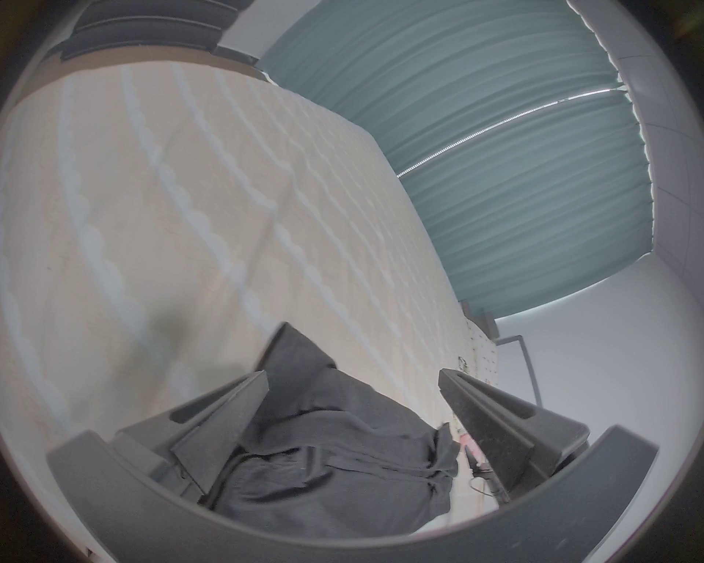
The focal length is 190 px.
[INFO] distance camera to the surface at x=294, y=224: 21.6 cm
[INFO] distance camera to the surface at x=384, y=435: 20.5 cm
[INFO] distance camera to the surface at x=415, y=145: 123.1 cm
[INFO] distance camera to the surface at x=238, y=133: 18.2 cm
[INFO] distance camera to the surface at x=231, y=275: 13.7 cm
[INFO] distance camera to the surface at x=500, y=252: 141.1 cm
